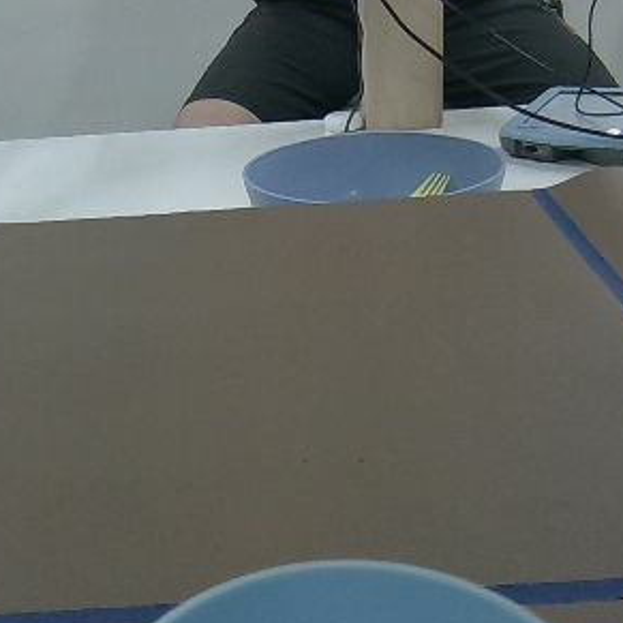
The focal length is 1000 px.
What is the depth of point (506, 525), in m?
0.337
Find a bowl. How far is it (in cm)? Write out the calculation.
Position in the image: (371, 163)
Edges: (242, 175), (501, 156)
Span in pixels = sqrt((501 - 242)^2 + (175 - 156)^2) = 260 px
Physical span: about 19.7 cm
Distance = focal length * physical span / span in pixels = 1000 * 19.7 / 260 = 75.8 cm
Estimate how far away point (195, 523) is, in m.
0.350
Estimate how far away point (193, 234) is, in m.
0.618
